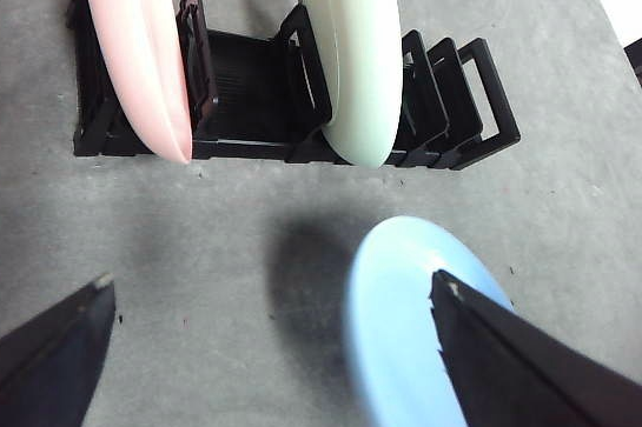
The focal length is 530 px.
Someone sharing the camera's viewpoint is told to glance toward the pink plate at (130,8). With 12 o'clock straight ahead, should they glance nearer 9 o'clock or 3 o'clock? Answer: 9 o'clock
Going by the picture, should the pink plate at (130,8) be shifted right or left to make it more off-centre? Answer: left
